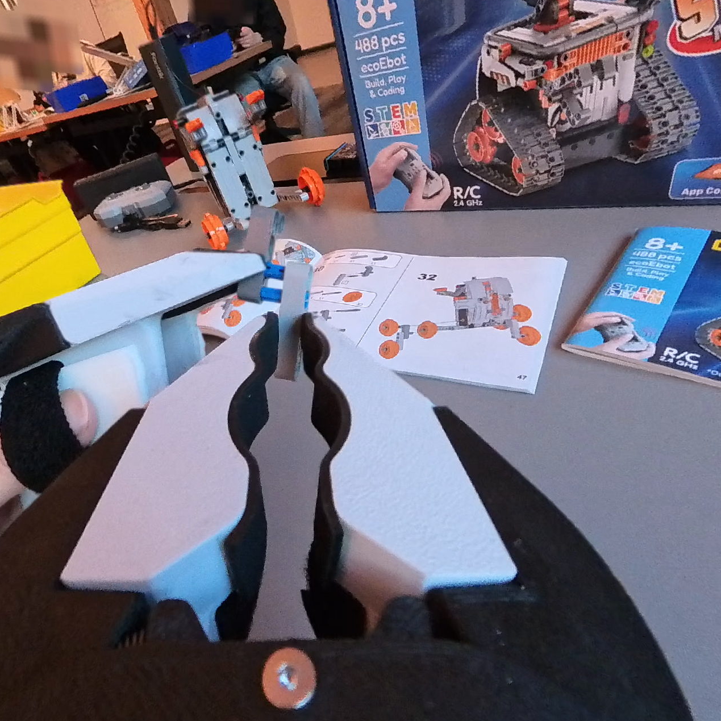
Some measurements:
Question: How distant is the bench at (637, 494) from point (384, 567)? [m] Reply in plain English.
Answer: The straight-line distance between point (384, 567) and the bench at (637, 494) is 0.163 m.

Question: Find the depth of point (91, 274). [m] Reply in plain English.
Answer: Relative to the camera, point (91, 274) sits at a depth of 0.467 m.

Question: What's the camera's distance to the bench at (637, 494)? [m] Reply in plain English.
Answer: The bench at (637, 494) is at a depth of 0.194 m.

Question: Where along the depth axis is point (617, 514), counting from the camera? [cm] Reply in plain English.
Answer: The z-distance from the camera to point (617, 514) is 18.9 cm.

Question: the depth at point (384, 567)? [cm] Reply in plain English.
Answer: Point (384, 567) is at a depth of 6.7 cm.

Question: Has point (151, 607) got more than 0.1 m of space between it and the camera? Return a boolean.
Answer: false

